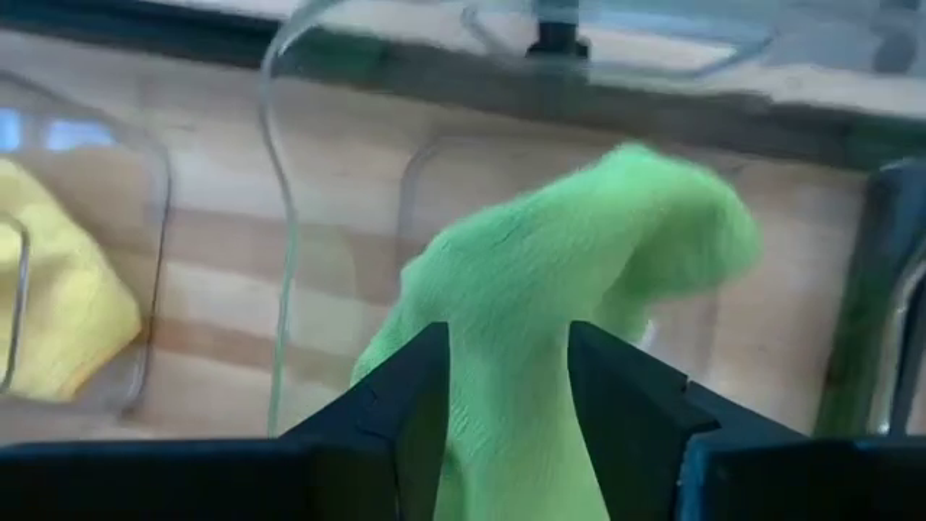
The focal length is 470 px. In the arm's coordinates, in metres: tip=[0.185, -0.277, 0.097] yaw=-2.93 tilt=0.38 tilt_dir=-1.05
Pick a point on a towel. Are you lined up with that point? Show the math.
Towel: pixel (580, 248)
Where the gripper would land: (518, 331)
Error right in the picture ≈ 0.016 m
Error up in the picture ≈ 0.022 m
Picture right, in the arm's axes = (cos(yaw), sin(yaw)) = (cos(-2.93), sin(-2.93)) = (-0.978, -0.210)
Picture up, in the arm's axes = (-sin(yaw), cos(yaw)) = (0.210, -0.978)
Move = error right × picture right + error up × picture up = 0.016 × (-0.978, -0.210) + 0.022 × (0.210, -0.978) = (-0.011, -0.025) m
Goal = tip + move = (0.185, -0.277) + (-0.011, -0.025) = (0.174, -0.302) m
Length of the move = √((-0.011)² + (-0.025)²) = 0.027 m
Lined up (within 0.02 m)? 0.027 ≥ 0.02, so no
